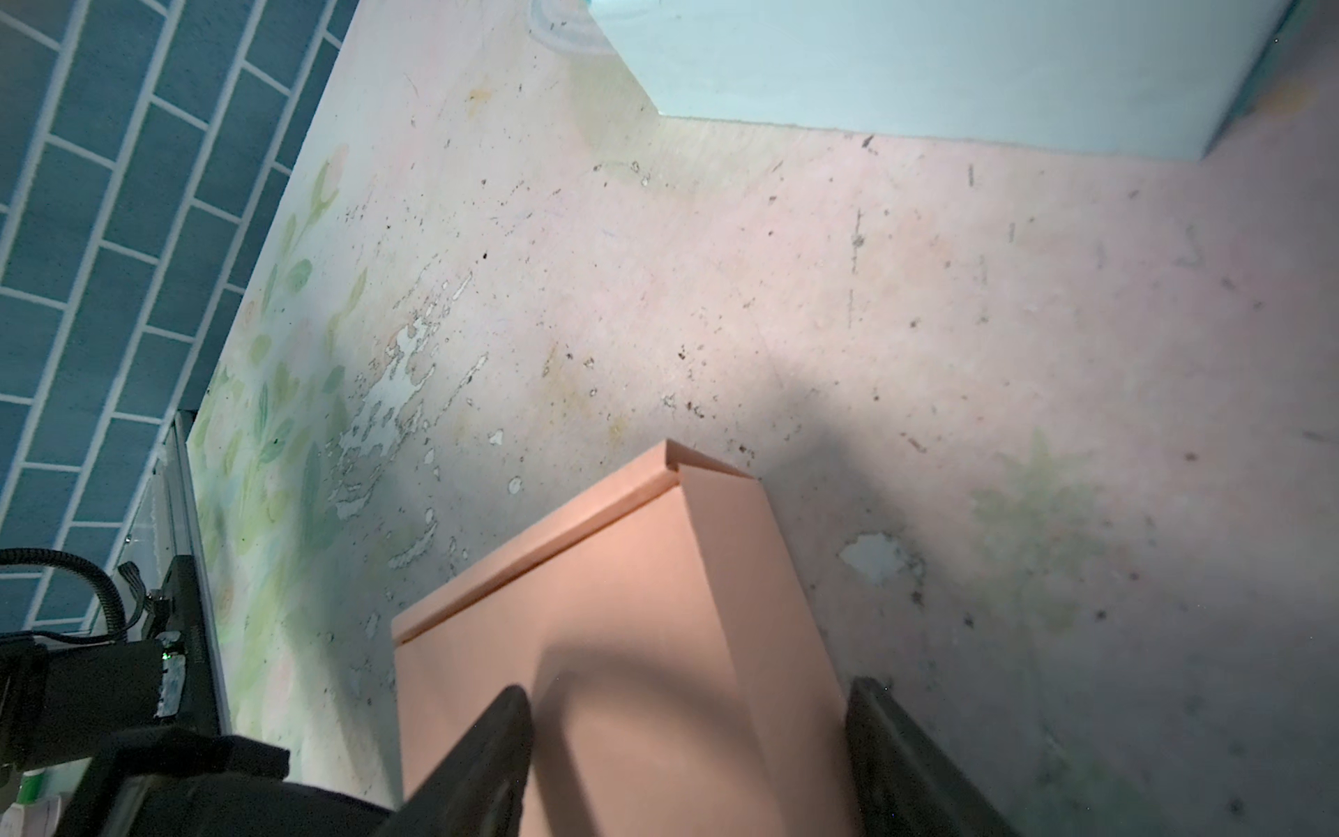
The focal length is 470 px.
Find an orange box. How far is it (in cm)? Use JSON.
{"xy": [639, 608], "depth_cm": 8.8}
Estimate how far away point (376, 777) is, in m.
0.197
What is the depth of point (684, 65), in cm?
14.1
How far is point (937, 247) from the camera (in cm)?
11.2
